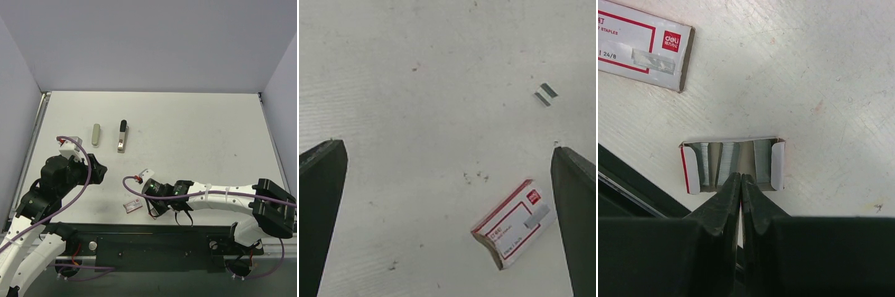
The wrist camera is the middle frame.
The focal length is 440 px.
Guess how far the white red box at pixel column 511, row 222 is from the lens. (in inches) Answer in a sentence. The estimated depth of the white red box at pixel column 511, row 222 from the camera is 14.0 inches.
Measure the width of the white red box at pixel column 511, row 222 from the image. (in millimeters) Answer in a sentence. Side to side, the width of the white red box at pixel column 511, row 222 is about 40 millimeters.
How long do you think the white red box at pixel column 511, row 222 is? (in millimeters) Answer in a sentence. Judging from the image, the white red box at pixel column 511, row 222 is about 60 millimeters long.
